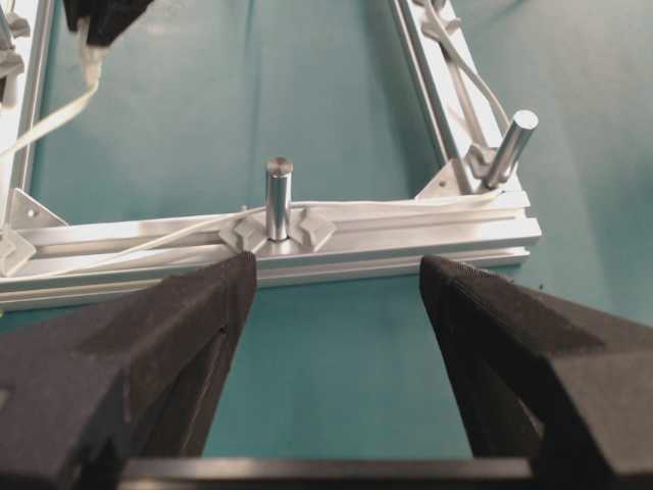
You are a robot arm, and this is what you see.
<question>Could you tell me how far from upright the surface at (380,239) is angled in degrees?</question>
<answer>76 degrees</answer>
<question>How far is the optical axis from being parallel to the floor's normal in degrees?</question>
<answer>33 degrees</answer>
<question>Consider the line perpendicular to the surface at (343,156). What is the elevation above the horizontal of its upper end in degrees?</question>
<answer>90 degrees</answer>
